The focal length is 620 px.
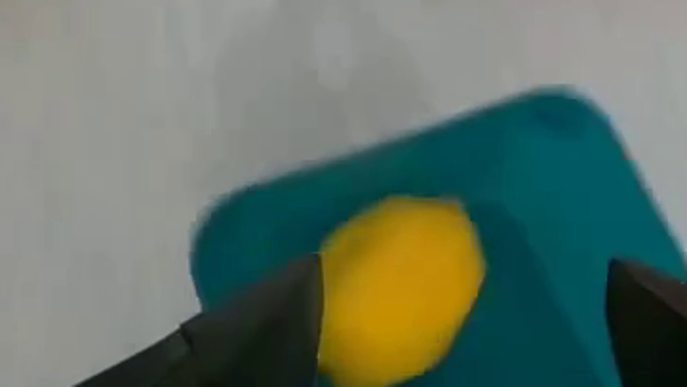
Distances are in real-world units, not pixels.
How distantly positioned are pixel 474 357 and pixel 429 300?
56 millimetres

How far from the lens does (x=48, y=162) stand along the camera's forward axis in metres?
0.235

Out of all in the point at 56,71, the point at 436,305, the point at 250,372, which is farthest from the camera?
the point at 56,71

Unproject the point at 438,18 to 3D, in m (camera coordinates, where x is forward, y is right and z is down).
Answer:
(0.268, 0.043, -0.078)

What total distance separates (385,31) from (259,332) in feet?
0.689

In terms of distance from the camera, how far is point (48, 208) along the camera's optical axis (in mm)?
230

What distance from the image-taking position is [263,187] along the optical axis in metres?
0.166

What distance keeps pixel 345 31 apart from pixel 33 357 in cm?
16.6

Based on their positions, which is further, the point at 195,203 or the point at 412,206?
the point at 195,203

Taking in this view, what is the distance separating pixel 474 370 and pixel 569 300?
0.042 meters

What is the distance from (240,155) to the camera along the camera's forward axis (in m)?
0.241

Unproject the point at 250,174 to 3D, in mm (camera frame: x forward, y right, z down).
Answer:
(238, -34, -7)

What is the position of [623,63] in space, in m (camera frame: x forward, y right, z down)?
(0.268, 0.128, -0.059)

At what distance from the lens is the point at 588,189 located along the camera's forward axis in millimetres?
185

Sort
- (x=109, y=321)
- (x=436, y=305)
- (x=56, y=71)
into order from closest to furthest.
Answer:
(x=436, y=305) → (x=109, y=321) → (x=56, y=71)

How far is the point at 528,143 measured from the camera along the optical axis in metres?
0.196

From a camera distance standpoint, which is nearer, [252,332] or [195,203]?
[252,332]

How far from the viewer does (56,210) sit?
0.230 m

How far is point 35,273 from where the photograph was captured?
0.728 feet

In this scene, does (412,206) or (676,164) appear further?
(676,164)

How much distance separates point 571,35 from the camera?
0.271m

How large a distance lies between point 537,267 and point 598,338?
33 millimetres

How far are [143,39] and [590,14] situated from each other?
0.198 m
